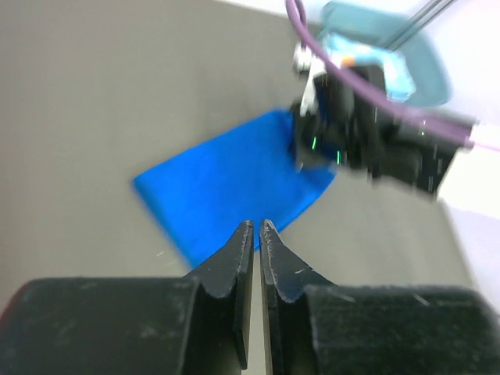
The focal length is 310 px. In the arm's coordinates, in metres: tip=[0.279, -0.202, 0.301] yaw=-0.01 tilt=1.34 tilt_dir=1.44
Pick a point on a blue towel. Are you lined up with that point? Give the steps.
Blue towel: at (237, 177)
Going straight down, the gripper lands at: (152, 289)
Gap right in the image ≈ 0.099 m
Gap up in the image ≈ 0.169 m
Image right, in the arm's axes = (cos(yaw), sin(yaw)) = (cos(-0.01), sin(-0.01)) = (1.000, -0.010)
Image up, in the arm's axes = (-sin(yaw), cos(yaw)) = (0.010, 1.000)
Move = gap right × image right + gap up × image up = 0.099 × (1.000, -0.010) + 0.169 × (0.010, 1.000) = (0.101, 0.168) m
Target = tip + move = (0.279, -0.202) + (0.101, 0.168) = (0.380, -0.034) m
Distance to move = √(0.101² + 0.168²) = 0.196 m
Lined up (within 0.02 m)? 0.196 ≥ 0.02, so no
